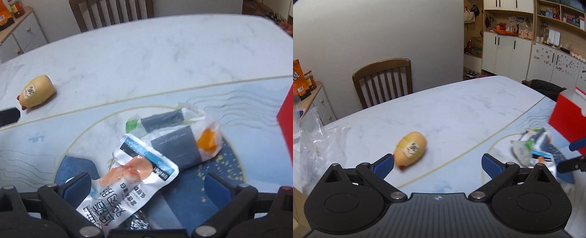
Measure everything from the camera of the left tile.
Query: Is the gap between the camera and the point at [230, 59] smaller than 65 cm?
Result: Yes.
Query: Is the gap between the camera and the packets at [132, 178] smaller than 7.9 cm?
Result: No.
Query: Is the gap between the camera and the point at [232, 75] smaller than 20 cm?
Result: No.
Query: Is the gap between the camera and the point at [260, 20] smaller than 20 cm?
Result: No.
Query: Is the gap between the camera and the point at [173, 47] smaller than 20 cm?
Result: No.
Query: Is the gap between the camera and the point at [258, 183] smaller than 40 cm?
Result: Yes.
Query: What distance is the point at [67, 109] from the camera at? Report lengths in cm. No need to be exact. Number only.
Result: 32
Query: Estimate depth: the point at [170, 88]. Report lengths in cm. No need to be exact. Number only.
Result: 32
